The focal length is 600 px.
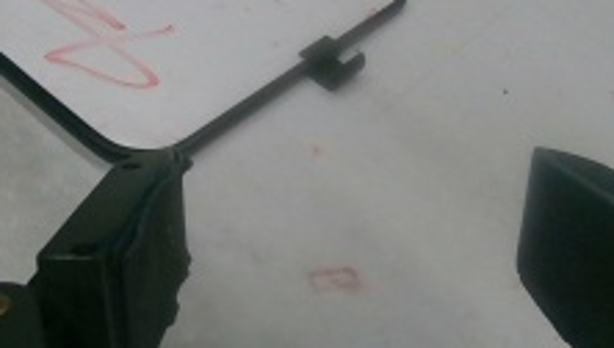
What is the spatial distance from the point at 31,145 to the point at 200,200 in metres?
0.049

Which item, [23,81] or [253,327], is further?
[23,81]

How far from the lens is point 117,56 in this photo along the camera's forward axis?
19.3cm

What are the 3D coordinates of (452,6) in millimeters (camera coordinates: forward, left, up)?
(268, -65, 75)

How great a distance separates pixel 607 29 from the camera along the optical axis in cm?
28.9

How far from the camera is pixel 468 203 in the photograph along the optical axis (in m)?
0.194

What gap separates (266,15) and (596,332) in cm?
17.2

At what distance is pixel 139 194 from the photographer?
0.085 m

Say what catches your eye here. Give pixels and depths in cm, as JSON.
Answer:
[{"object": "red scribble", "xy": [53, 1], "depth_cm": 20.2}]

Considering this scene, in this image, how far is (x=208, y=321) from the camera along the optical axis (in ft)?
0.483

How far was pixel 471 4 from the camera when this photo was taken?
273mm

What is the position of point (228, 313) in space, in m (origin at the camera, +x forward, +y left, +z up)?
(0.150, 0.020, -0.035)

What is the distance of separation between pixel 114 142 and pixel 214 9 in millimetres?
73

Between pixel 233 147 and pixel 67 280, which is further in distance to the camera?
pixel 233 147

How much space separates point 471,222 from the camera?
0.188 metres

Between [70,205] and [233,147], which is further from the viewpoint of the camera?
[233,147]

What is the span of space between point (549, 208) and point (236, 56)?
0.445 ft

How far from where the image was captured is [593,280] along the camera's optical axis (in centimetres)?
8.6
